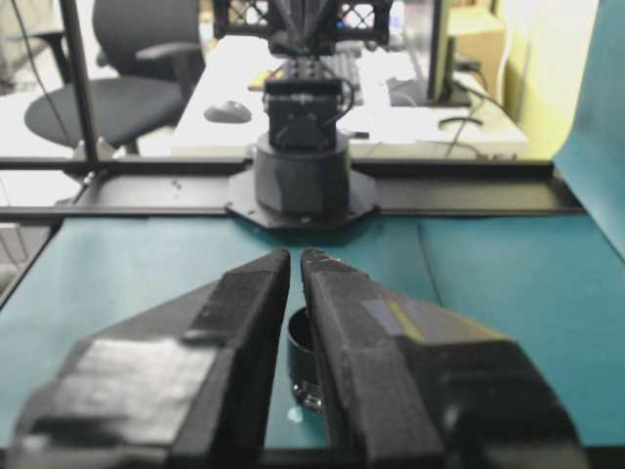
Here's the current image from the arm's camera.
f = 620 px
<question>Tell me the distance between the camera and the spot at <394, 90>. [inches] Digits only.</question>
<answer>57.3</answer>
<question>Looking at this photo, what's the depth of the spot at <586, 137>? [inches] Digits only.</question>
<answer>35.8</answer>
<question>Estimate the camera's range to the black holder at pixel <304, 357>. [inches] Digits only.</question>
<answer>18.5</answer>
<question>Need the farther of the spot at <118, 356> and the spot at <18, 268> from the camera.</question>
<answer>spot at <18, 268></answer>
